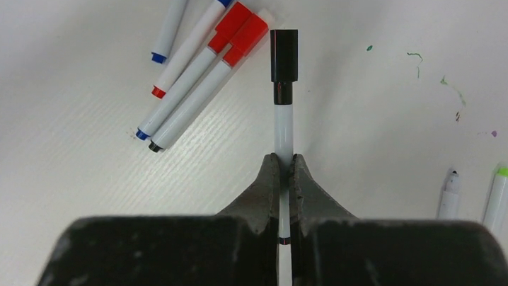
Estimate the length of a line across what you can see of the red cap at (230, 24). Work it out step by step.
True span ≈ 3.4 cm
Edge pixels: (211, 47), (245, 7)
Apparent span = √((245 - 211)² + (47 - 7)²) = 52 px
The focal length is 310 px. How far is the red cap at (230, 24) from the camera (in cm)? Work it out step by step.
Depth = focal length × true span / apparent span = 310 × 3.4 / 52 = 20.3 cm
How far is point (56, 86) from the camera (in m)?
0.198
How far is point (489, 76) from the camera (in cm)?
20.2
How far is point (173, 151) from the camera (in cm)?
19.6
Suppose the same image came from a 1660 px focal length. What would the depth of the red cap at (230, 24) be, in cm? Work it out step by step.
Depth = focal length × true span / apparent span = 1660 × 3.4 / 52 = 108.5 cm
